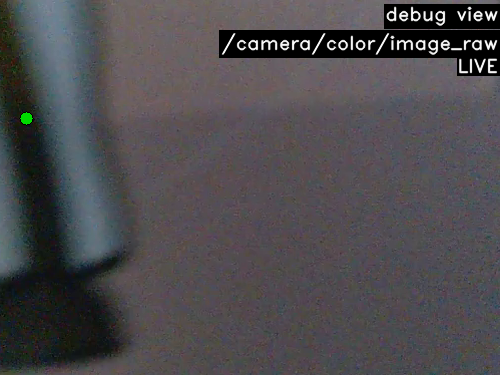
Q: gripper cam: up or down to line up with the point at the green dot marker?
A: Up
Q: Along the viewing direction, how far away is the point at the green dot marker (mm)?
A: About 99 mm
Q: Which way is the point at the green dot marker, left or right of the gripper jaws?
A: Left
